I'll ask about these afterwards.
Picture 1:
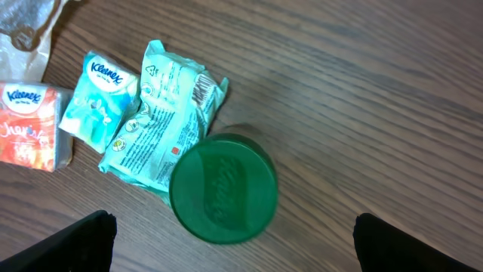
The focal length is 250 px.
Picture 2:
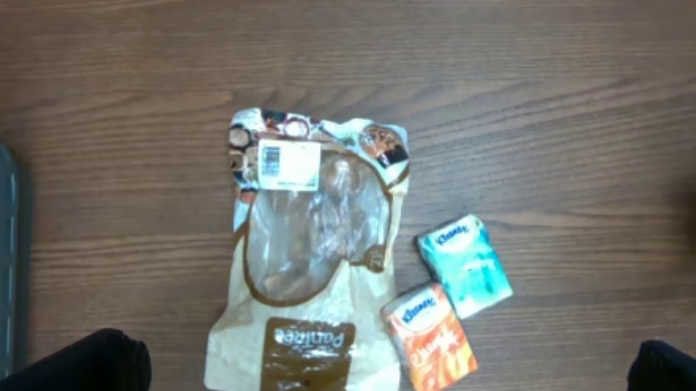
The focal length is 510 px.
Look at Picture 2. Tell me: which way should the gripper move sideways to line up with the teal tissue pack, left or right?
Right.
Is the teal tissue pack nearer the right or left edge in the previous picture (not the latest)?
Left.
